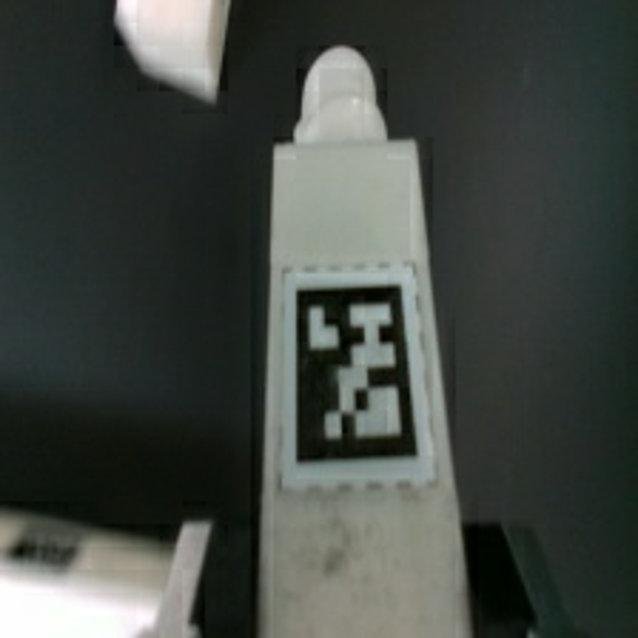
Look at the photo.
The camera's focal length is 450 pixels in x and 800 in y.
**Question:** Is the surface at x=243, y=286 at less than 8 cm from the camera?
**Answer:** No

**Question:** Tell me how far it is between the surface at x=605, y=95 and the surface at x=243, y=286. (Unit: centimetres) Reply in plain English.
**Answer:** It's about 16.6 cm.

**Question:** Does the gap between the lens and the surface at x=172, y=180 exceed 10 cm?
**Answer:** Yes

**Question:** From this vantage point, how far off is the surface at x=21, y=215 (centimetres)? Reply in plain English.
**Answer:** About 17.5 cm.

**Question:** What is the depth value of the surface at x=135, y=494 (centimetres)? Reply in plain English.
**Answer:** About 17.7 cm.

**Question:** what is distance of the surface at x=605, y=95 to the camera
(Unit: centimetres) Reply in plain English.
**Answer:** Roughly 20.0 cm.

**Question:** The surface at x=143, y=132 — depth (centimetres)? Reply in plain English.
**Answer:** It's 18.0 cm away.

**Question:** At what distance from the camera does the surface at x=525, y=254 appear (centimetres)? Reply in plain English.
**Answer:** It's roughly 19.6 cm from the lens.

